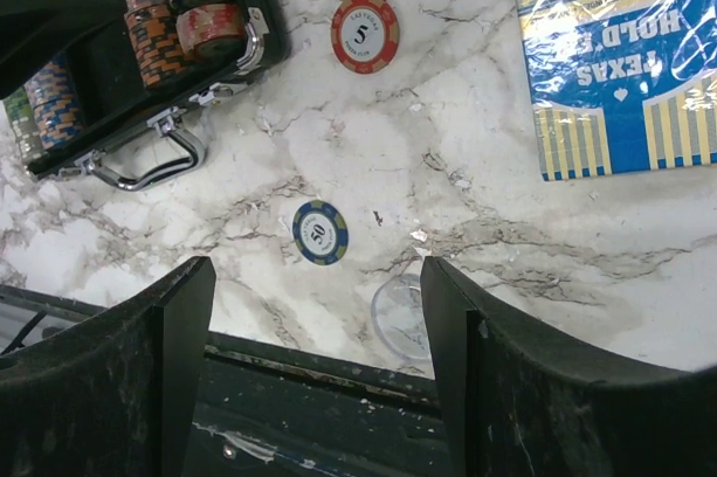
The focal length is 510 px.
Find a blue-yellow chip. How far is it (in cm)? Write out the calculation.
Pixel: (318, 221)
Endpoints: (320, 201), (320, 264)
Size in pixels = 264 - 201 = 63 px
Physical size: about 3.9 cm
Depth = focal length * physical size / size in pixels = 510 * 3.9 / 63 = 31.6 cm
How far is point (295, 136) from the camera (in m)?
0.306
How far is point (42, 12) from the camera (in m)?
0.212
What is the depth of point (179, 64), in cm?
29.7
